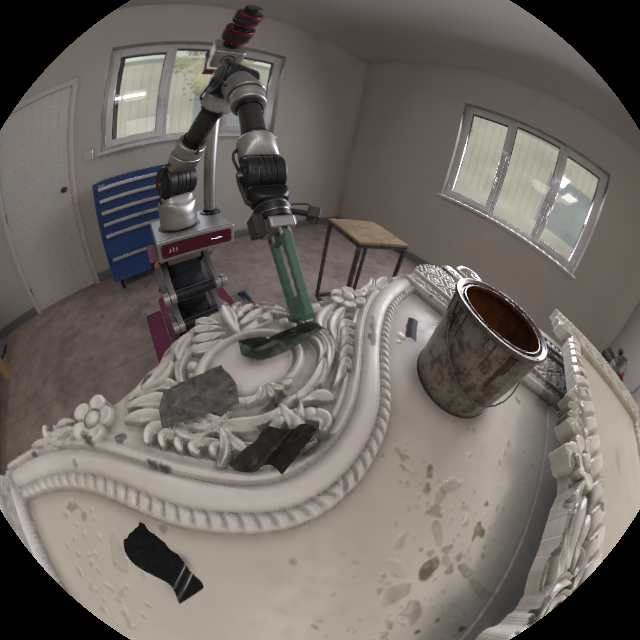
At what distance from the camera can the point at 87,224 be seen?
109.2 centimetres

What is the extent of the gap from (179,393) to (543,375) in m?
0.834

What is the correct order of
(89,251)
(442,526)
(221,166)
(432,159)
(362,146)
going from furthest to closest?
(362,146), (432,159), (221,166), (89,251), (442,526)

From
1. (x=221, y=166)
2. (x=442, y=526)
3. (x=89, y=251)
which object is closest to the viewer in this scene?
(x=442, y=526)

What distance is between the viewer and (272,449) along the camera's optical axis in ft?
0.749

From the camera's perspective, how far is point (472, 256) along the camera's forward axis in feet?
6.935

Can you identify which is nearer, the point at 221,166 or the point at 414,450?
the point at 414,450

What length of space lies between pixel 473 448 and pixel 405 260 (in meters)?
2.758

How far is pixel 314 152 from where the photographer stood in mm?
2348

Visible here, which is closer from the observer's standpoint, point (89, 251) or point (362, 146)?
point (89, 251)

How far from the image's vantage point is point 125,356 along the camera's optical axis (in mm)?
1010

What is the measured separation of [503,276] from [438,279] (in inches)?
83.57

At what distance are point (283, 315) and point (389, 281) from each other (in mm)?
332

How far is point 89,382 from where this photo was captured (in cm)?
79.6

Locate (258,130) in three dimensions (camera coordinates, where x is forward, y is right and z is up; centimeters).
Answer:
(28.6, -10.9, 33.5)

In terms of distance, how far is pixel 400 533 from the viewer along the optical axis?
0.175m

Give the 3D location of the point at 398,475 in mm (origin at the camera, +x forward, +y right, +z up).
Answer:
(240, 106, -210)

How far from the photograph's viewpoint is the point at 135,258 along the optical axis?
1.352 m

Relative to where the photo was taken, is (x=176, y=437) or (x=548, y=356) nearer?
(x=176, y=437)

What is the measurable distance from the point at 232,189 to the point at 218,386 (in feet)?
8.014

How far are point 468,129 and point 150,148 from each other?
10.666 ft

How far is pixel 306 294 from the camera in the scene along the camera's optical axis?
0.344 meters

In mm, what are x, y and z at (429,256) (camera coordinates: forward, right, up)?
(2541, 1392, 807)
